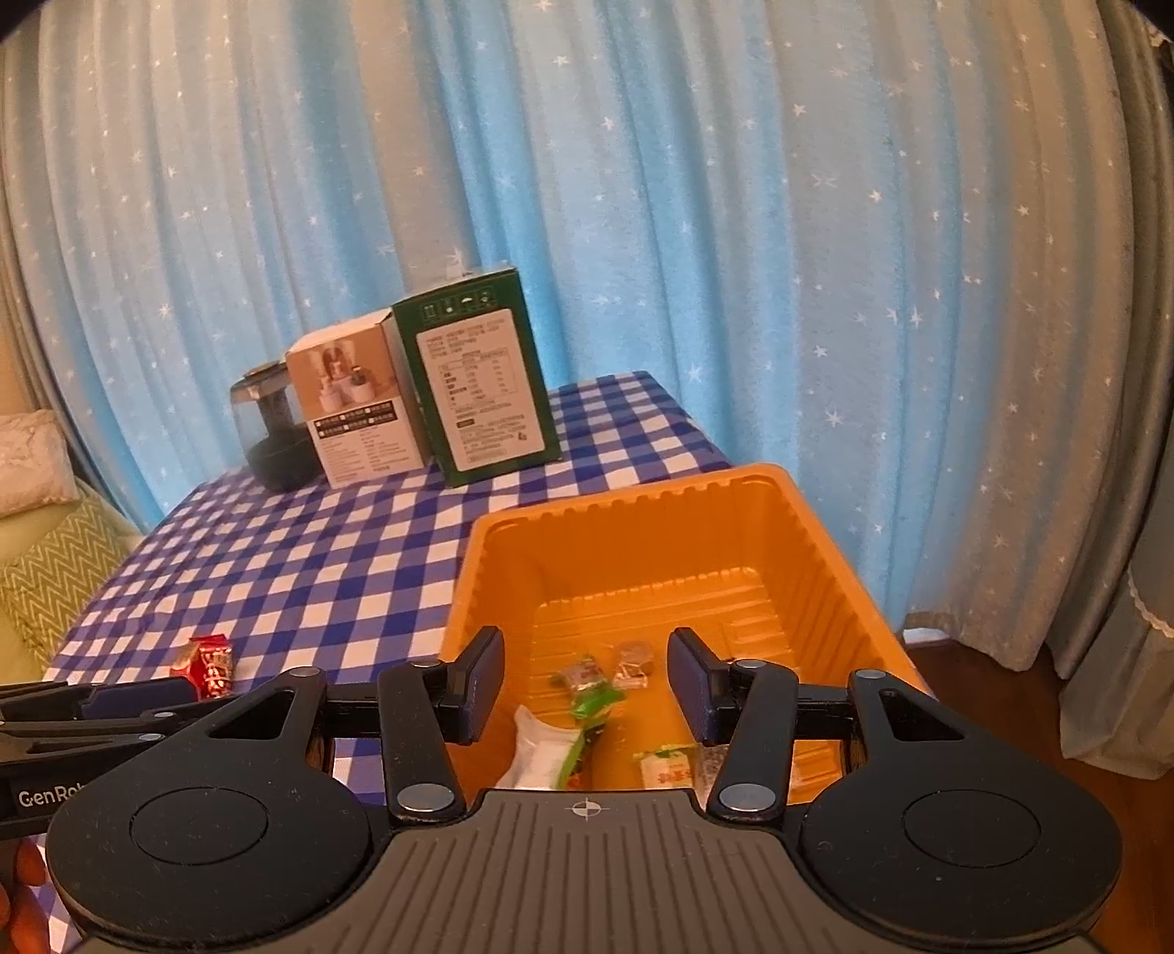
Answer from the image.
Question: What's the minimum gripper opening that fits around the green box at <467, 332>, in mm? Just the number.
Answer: 123

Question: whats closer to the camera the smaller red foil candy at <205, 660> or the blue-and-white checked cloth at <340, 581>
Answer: smaller red foil candy

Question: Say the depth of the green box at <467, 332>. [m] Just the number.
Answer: 0.493

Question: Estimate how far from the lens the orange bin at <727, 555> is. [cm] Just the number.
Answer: 36.7

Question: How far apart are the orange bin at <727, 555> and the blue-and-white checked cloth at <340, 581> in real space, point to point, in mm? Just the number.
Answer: 326

